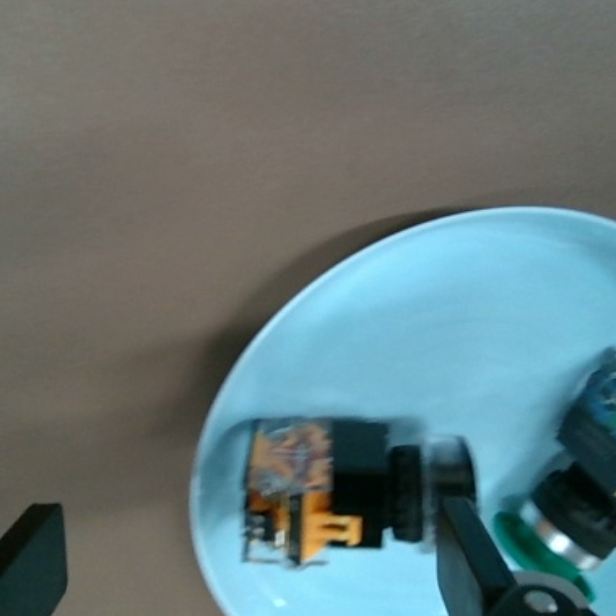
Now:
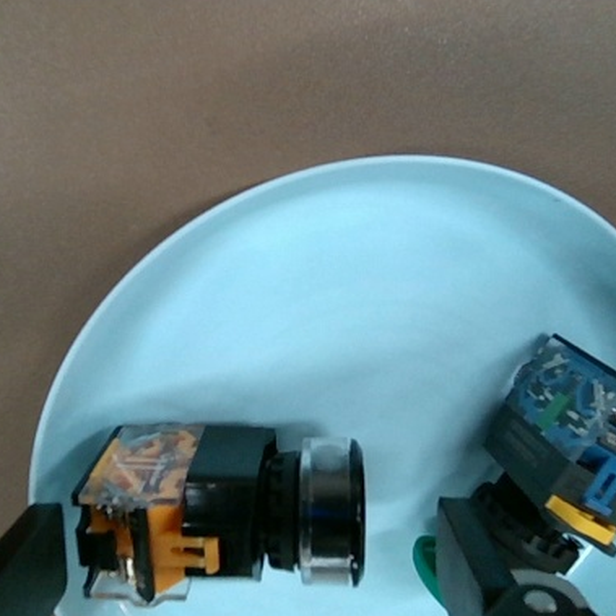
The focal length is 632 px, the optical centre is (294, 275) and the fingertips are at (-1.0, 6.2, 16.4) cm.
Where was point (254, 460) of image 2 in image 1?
[383, 454]
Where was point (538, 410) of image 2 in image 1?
[608, 413]
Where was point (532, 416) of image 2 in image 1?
[602, 418]
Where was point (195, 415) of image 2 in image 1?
[319, 410]
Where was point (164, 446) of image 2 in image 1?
[299, 438]
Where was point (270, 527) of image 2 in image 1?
[399, 508]
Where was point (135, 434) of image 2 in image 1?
[271, 427]
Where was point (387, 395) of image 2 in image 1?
[479, 395]
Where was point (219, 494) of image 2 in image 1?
[361, 482]
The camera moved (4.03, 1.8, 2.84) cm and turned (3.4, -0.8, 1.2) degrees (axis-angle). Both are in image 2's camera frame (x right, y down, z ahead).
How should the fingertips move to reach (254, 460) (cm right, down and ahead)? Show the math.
In image 1: (383, 454)
Lens distortion: small
With the camera's turn undone = (383, 454) rotated by (-3.4, 0.8, -1.2) degrees = (398, 494)
Shift in x = 398 − 254 = 144 px
Pixels from centre = 398 − 294 = 104 px
Depth = (focal length × move right − pixels from centre × move ahead) ÷ shift = (632 × 4.03 − 104 × 2.84) ÷ 144 = (2546.96 − 295.36) ÷ 144 = 2251.6 ÷ 144 = 15.6 cm
Right of the camera = (x − centre x) × depth ÷ focal length = (254 − 294) × 15.6 ÷ 632 = -1.0 cm
Down from the camera = (y − centre y) × depth ÷ focal length = (460 − 275) × 15.6 ÷ 632 = 4.6 cm
From the fingertips = (right, down, depth) − fingertips = (-1.0, 4.6, 15.6) − (-1.0, 6.2, 16.4) = (0.0, -1.6, -0.8) cm
Is that point where the fingertips would close? maybe
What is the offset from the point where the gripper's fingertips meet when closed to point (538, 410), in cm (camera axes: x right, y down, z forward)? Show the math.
In image 1: (608, 413)
Lens distortion: small
With the camera's turn undone = (608, 413) rotated by (-3.4, 0.8, -1.2) degrees = (627, 447)
Shift in x = 627 − 538 = 89 px
Pixels from centre = 627 − 294 = 333 px
Depth = (focal length × move right − pixels from centre × move ahead) ÷ shift = (632 × 4.03 − 333 × 2.84) ÷ 89 = (2546.96 − 945.72) ÷ 89 = 1601.24 ÷ 89 = 18.0 cm
Right of the camera = (x − centre x) × depth ÷ focal length = (538 − 294) × 18.0 ÷ 632 = 6.9 cm
Down from the camera = (y − centre y) × depth ÷ focal length = (410 − 275) × 18.0 ÷ 632 = 3.8 cm
From the fingertips = (right, down, depth) − fingertips = (6.9, 3.8, 18.0) − (-1.0, 6.2, 16.4) = (7.9, -2.4, 1.6) cm
Is that point where the fingertips would close? no
